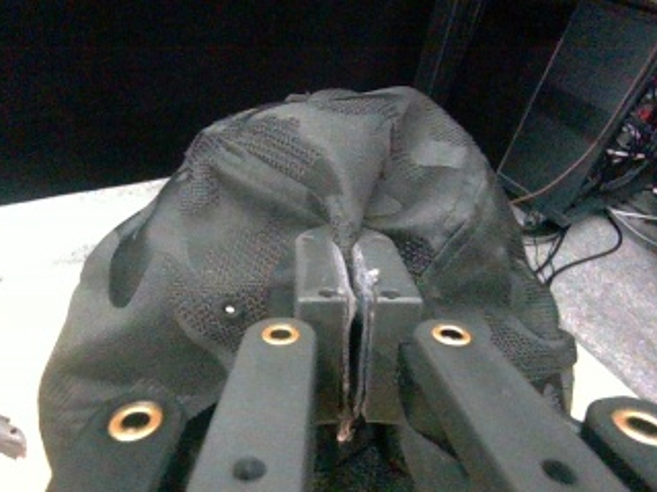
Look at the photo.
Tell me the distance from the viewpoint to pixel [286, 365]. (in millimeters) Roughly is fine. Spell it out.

Sixty-six millimetres.

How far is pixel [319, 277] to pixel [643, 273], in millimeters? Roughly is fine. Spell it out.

One thousand eight hundred five millimetres.

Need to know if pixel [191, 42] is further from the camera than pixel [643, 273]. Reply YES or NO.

NO.

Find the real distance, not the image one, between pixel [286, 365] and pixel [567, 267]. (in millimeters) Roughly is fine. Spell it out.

One thousand six hundred sixty millimetres.

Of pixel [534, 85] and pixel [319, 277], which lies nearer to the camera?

Pixel [319, 277].

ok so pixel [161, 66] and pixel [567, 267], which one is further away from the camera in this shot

Pixel [567, 267].

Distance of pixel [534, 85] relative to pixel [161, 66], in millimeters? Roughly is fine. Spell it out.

Nine hundred eighty millimetres.

